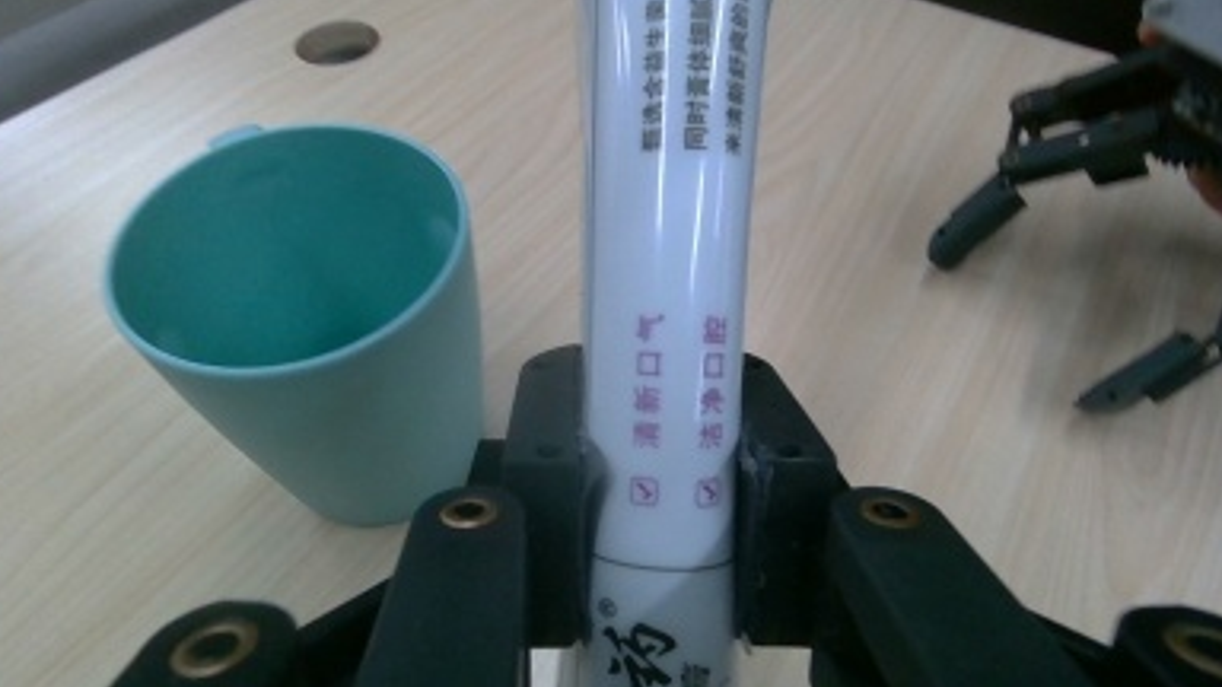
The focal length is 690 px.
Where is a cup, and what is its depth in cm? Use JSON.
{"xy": [291, 278], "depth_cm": 22.1}
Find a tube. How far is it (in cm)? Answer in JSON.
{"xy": [673, 49], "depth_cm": 7.5}
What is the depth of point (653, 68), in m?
0.076
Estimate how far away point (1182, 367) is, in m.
0.225
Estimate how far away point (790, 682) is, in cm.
20.2
